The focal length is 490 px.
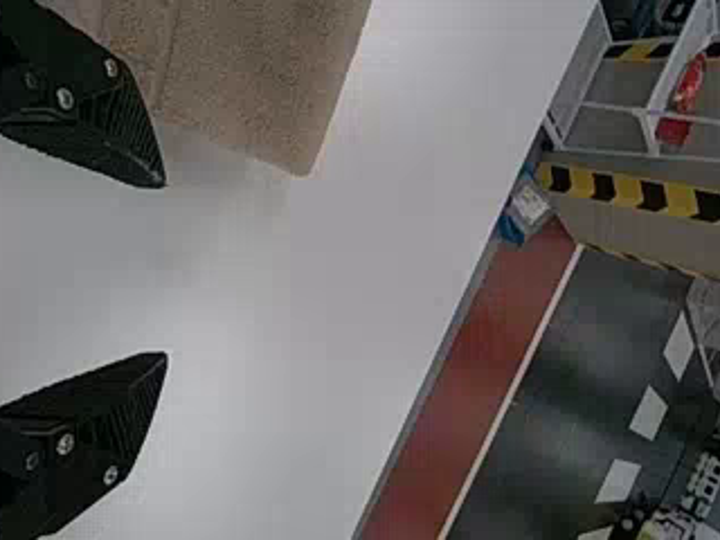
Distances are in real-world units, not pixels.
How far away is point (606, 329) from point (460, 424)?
193.0 cm

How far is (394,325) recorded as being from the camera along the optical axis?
18.41 inches

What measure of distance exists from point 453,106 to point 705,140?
1.934 m

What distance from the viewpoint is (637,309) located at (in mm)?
4342

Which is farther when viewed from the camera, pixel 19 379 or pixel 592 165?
pixel 592 165

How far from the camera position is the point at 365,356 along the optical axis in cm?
45.1

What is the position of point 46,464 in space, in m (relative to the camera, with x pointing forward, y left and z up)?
(0.135, 0.090, -0.055)

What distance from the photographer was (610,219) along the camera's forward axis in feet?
7.527

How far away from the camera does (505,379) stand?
2768 millimetres

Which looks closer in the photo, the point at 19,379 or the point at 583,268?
the point at 19,379

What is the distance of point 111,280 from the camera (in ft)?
0.876

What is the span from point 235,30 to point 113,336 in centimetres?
18.1

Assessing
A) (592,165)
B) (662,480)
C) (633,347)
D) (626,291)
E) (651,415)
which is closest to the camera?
(592,165)

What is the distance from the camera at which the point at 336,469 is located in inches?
18.57

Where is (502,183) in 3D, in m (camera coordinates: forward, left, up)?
(0.525, -0.151, 0.092)

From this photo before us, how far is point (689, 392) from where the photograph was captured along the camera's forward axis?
310.11 inches

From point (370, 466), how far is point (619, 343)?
4354mm

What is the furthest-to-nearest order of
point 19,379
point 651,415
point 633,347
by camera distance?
point 651,415, point 633,347, point 19,379

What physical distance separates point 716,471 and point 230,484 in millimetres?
14405

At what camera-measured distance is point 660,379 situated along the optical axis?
600.0 cm

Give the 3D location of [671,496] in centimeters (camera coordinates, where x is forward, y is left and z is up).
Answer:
(993.5, -621.3, -452.4)

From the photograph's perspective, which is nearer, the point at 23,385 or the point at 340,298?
the point at 23,385

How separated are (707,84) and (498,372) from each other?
5.259 ft
